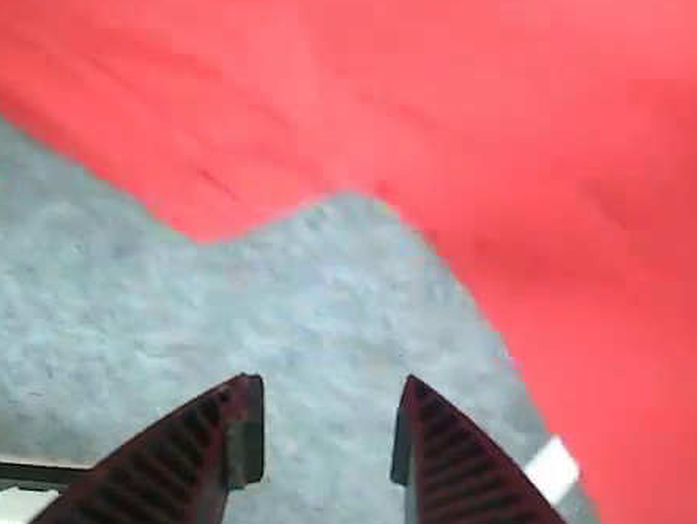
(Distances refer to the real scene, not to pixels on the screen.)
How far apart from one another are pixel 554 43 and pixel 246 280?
92 millimetres

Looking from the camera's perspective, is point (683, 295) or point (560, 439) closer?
point (683, 295)

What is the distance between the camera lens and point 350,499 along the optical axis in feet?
0.776

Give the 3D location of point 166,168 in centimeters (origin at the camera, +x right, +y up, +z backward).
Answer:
(-4.3, 2.2, -16.6)

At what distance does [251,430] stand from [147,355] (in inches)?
3.72

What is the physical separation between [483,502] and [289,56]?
0.315ft

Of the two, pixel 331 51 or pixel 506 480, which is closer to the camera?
pixel 506 480

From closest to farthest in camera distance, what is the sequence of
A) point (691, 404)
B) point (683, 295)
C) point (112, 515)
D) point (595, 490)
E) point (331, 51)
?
1. point (112, 515)
2. point (331, 51)
3. point (683, 295)
4. point (691, 404)
5. point (595, 490)

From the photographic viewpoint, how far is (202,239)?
177mm

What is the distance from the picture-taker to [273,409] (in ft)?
0.700

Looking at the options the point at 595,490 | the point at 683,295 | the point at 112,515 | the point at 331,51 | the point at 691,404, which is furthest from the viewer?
the point at 595,490

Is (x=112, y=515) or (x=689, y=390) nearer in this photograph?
(x=112, y=515)

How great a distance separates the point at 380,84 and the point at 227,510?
0.163m

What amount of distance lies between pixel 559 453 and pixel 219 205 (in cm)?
12.6

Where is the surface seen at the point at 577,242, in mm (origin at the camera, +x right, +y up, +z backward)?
(54, 5, -171)

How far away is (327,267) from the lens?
0.181 metres

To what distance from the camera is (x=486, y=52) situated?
0.478 ft

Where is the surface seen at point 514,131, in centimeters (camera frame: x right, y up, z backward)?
(3.6, 2.8, -15.5)

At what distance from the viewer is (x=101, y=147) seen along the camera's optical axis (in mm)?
164

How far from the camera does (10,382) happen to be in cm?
21.5

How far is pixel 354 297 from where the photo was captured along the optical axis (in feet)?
0.609

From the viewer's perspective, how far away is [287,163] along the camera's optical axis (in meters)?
0.163

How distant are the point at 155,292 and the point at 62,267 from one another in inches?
1.00
